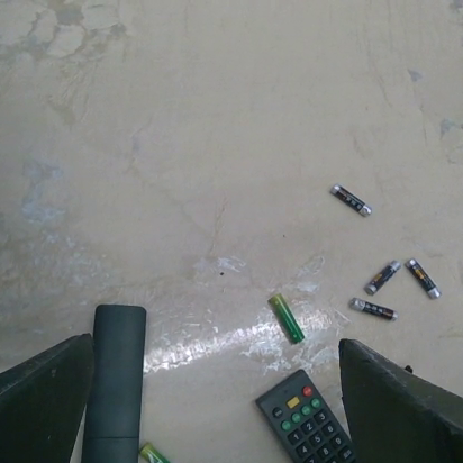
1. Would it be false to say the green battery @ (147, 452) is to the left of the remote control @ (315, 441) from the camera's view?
No
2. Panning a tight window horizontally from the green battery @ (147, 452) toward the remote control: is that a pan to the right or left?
Right
